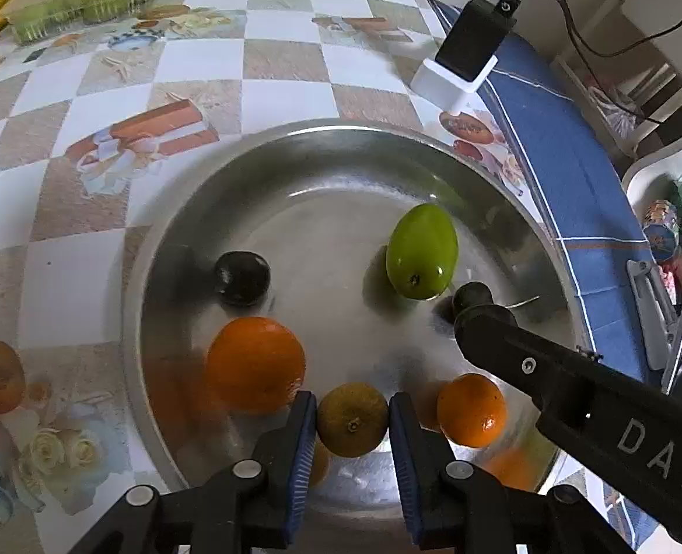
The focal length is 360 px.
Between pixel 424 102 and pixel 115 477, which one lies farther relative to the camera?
pixel 424 102

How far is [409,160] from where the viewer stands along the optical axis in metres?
0.21

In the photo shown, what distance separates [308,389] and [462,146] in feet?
0.70

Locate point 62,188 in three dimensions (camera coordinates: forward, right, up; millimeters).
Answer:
(166, -169, 59)

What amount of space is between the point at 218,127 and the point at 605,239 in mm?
345

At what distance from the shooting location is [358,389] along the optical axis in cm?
11.5

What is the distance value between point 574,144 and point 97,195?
448 mm

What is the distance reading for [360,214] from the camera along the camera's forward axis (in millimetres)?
206

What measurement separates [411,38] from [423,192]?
0.22 meters

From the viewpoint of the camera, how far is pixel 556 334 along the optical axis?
0.19 meters

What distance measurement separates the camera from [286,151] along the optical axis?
0.18m

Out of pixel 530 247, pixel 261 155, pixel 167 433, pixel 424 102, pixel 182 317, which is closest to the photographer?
pixel 167 433

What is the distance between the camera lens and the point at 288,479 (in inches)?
2.73

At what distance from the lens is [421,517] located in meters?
0.06

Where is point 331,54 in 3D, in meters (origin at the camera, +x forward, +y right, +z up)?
(0.266, -0.009, 0.192)

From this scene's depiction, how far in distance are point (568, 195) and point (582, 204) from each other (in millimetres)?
21

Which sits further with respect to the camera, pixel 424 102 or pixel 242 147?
pixel 424 102

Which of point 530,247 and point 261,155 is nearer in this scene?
point 261,155

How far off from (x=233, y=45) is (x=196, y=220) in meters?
0.19

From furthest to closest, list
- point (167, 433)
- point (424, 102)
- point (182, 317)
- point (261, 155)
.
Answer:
1. point (424, 102)
2. point (261, 155)
3. point (182, 317)
4. point (167, 433)

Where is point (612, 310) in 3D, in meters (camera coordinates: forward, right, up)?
(0.246, 0.236, -0.024)

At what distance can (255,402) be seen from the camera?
13.0cm

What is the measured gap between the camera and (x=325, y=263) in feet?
0.62
